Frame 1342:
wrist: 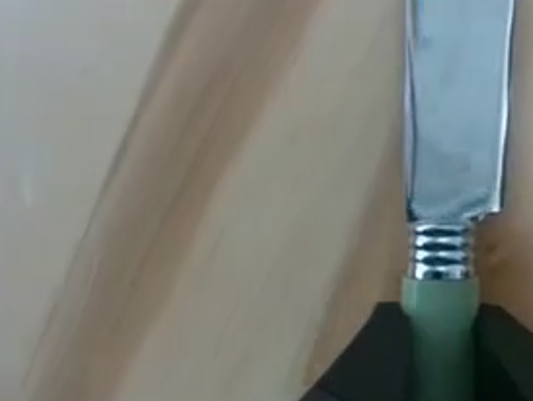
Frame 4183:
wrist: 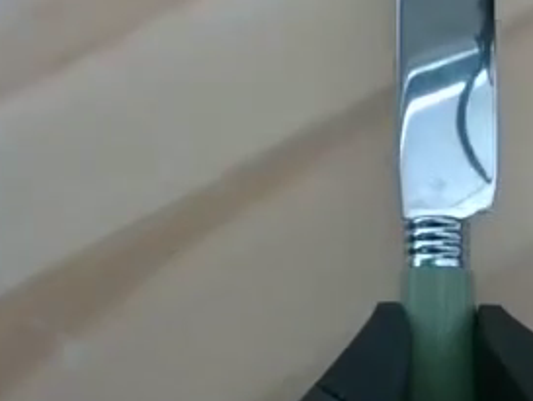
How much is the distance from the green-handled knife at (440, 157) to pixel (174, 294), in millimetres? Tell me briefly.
Roughly 65 mm in a straight line.
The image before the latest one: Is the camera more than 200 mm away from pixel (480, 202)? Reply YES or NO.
NO.
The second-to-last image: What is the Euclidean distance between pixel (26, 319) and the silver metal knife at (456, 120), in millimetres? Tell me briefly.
About 81 mm apart.
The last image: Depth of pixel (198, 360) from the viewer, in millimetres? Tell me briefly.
136 mm from the camera.
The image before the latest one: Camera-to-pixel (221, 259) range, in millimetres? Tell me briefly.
Depth: 108 mm.
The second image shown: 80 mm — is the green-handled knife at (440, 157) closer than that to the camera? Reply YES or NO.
NO.
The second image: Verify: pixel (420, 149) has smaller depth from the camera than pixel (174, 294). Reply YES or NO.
YES.
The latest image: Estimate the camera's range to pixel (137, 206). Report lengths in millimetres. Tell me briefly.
Depth: 148 mm.
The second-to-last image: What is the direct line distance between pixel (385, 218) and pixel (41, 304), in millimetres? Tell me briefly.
Roughly 62 mm.
